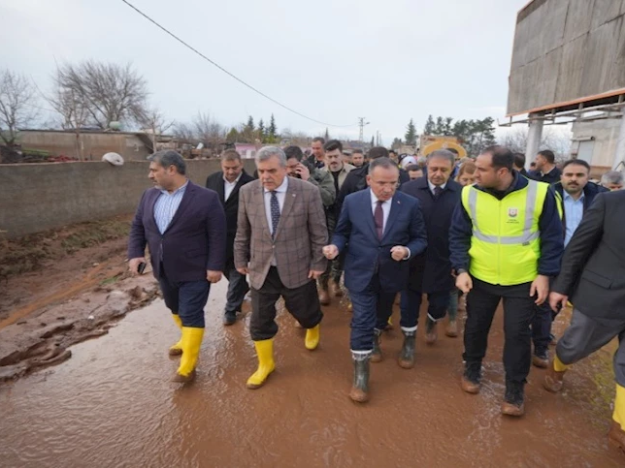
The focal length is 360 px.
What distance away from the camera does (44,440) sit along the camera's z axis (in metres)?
2.55

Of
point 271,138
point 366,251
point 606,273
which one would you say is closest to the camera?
point 606,273

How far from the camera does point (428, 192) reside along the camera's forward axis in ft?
11.5

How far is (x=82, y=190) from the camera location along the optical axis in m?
9.22

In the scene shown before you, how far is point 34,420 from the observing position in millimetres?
2738

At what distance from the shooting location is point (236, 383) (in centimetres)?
311

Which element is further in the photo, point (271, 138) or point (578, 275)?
point (271, 138)

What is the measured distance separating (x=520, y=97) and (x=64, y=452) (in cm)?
1810

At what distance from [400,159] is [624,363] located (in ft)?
36.7

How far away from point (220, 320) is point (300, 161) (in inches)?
85.4

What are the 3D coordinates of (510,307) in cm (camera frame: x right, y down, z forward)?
(146, 54, 252)

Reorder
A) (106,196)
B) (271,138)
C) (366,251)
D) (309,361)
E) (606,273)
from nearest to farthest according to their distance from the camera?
1. (606,273)
2. (366,251)
3. (309,361)
4. (106,196)
5. (271,138)

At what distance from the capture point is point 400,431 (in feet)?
8.22

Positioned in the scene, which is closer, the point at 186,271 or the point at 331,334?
the point at 186,271

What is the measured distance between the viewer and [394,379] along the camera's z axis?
10.2 feet

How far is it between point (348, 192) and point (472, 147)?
176 ft

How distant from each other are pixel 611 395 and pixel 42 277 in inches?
316

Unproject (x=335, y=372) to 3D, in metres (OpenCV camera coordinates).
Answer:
(0.22, 1.27, 3.24)

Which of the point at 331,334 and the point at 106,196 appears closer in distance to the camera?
the point at 331,334

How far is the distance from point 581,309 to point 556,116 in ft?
44.5

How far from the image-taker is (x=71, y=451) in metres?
2.45

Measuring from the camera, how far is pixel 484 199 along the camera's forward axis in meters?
2.54

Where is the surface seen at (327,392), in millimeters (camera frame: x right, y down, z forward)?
(133, 1321, 2947)
